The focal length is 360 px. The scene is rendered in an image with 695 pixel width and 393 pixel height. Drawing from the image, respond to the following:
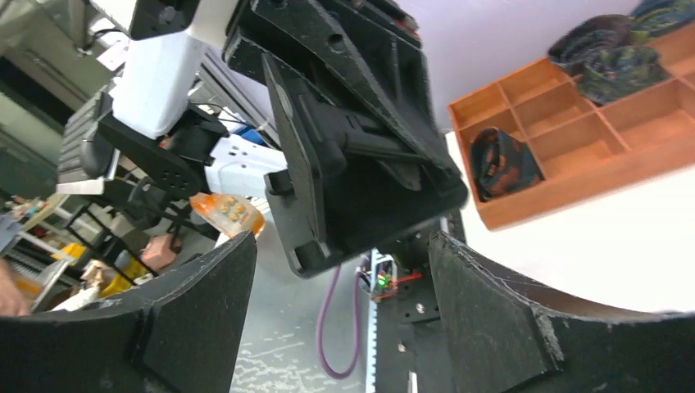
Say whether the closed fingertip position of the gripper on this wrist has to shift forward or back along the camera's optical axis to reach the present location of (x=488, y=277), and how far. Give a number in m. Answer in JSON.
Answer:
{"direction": "back", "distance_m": 0.058}

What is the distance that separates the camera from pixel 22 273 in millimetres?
2983

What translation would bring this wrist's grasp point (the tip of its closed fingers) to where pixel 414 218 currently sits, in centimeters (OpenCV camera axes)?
(3.7, -0.6, 3.6)

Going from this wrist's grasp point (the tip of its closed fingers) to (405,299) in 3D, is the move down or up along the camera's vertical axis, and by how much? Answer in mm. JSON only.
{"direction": "down", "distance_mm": 117}

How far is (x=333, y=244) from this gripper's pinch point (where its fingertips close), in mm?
35

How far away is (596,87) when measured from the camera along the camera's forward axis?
44.5 centimetres

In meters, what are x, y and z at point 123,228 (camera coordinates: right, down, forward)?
(-1.910, 0.261, 3.021)

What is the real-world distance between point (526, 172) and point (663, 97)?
0.18 metres

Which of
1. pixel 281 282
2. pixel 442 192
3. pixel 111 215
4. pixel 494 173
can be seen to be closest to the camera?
pixel 442 192

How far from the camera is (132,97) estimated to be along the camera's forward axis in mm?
354

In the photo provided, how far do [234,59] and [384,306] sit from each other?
389mm

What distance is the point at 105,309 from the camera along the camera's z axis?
6.9cm

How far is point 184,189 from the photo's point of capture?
42.5 centimetres

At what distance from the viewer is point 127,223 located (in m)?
3.07

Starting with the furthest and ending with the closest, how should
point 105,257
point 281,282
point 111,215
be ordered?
point 111,215
point 105,257
point 281,282

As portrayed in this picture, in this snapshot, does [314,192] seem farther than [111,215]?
No

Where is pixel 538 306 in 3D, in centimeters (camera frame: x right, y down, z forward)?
(3.8, 2.2, 7.0)

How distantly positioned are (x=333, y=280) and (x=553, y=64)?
0.47 meters

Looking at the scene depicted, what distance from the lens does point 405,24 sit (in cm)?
20.5

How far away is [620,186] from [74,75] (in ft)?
18.56

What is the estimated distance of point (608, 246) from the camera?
377 millimetres

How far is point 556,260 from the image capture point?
39.8 cm

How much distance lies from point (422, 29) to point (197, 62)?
39.6 centimetres

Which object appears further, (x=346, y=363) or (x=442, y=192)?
(x=346, y=363)

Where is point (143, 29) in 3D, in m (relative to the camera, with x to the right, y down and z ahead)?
(-0.096, -0.080, 0.167)

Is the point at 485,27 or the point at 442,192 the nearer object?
the point at 442,192

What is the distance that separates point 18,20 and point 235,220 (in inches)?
204.80
